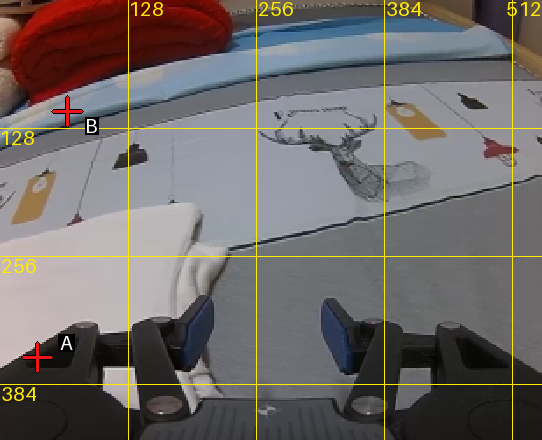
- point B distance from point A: 728 millimetres
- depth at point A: 66 millimetres
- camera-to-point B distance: 627 millimetres
